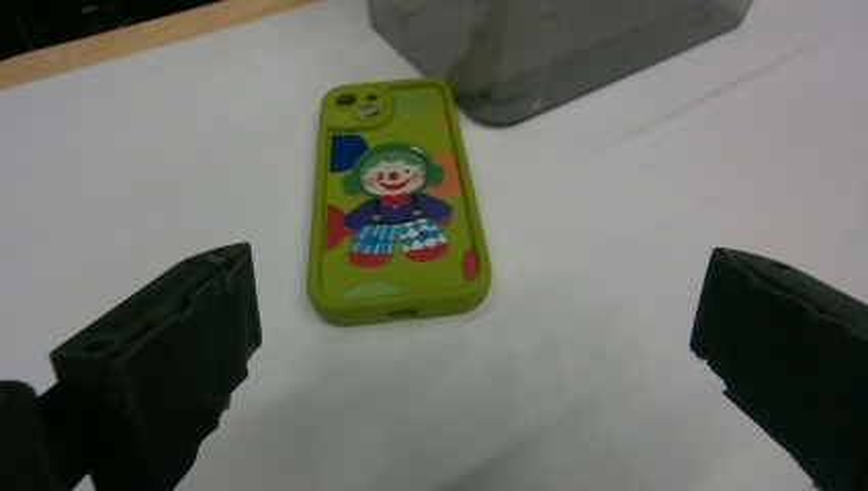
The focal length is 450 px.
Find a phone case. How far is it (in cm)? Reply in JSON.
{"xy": [400, 266], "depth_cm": 18.6}
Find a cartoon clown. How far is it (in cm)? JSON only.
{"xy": [402, 217], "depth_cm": 20.2}
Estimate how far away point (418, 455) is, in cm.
15.3
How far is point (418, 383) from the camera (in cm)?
16.8
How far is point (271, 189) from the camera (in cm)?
23.2
